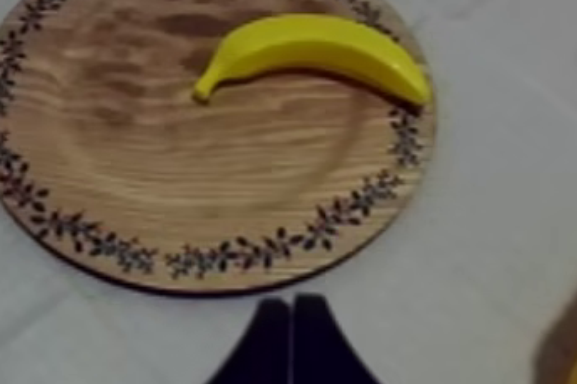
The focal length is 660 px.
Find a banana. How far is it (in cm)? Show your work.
Location: (284, 42)
Edge pixels: (212, 57), (413, 60)
Size in pixels = √((413 − 212)² + (60 − 57)²) = 201 px
Real size ≈ 12.9 cm
Depth = focal length × real size / size in pixels = 660 × 12.9 / 201 = 42.4 cm
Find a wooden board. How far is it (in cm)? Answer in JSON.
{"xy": [213, 197], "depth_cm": 37.4}
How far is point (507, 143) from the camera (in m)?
0.440
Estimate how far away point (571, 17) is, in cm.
53.5
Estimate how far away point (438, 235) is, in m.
0.389
